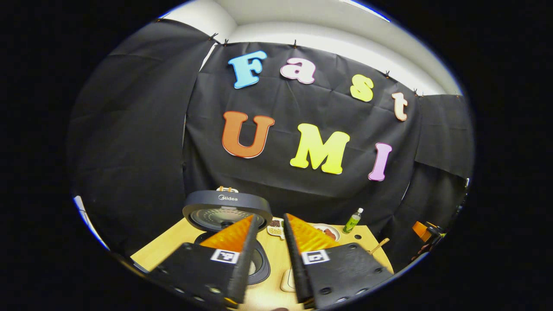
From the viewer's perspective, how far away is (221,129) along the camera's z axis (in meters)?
0.782

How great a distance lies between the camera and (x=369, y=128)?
2.355ft

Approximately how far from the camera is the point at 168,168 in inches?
26.11

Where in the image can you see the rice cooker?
(224,211)

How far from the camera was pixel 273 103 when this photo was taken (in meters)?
0.747

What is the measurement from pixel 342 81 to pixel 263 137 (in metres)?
0.664

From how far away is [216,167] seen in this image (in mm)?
804

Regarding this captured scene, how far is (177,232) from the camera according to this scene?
389mm

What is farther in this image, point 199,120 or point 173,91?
point 199,120

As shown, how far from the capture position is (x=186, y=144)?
0.774 metres

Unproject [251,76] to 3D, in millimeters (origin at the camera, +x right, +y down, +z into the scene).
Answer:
(-152, -573, 708)

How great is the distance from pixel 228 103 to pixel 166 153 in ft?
1.695

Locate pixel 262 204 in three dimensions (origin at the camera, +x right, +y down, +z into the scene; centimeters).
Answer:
(-2.8, 11.3, 27.8)

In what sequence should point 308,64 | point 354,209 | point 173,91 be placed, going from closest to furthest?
point 173,91 → point 308,64 → point 354,209

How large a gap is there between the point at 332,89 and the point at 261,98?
44.6 centimetres

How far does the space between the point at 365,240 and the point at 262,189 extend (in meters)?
0.742

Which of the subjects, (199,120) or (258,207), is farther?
(199,120)

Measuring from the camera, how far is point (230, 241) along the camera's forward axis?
0.084 m
